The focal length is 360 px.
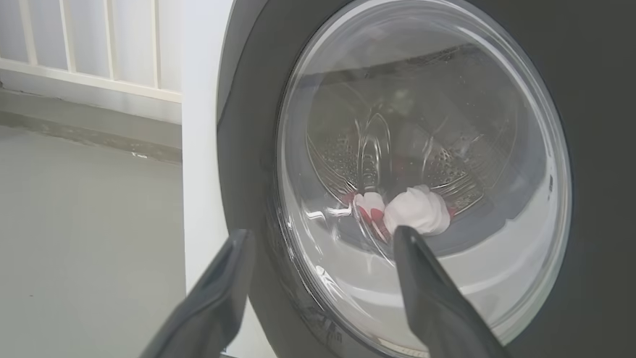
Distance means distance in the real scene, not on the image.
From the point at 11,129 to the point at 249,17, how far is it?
5.091 feet

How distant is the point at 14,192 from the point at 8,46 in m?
0.59

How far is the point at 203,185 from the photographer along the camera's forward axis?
0.48m

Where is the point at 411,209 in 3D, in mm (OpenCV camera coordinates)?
(134, 45, 500)

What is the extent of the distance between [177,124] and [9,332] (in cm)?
83.2

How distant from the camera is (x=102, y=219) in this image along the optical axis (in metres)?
0.95

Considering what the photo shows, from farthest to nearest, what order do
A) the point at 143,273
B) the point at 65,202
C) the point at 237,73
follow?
the point at 65,202, the point at 143,273, the point at 237,73

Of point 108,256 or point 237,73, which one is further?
point 108,256

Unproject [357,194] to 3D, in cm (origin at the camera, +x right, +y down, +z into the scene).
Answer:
(5.9, 2.4, 51.4)

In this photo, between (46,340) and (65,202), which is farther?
(65,202)

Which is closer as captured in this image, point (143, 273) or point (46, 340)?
point (46, 340)

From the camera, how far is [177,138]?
124.1cm

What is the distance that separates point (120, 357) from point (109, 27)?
1.00 metres

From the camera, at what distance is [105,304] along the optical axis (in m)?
0.70

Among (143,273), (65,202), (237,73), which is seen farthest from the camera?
(65,202)

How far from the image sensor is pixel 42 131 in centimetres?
131.9

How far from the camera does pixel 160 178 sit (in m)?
1.18

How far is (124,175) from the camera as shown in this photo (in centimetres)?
118.5

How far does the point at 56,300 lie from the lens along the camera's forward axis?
69.7 cm

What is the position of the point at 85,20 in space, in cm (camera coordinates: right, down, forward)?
(-76.0, -51.8, 113.3)

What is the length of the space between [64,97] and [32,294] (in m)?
0.91

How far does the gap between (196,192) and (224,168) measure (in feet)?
0.27

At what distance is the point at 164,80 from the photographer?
3.906ft
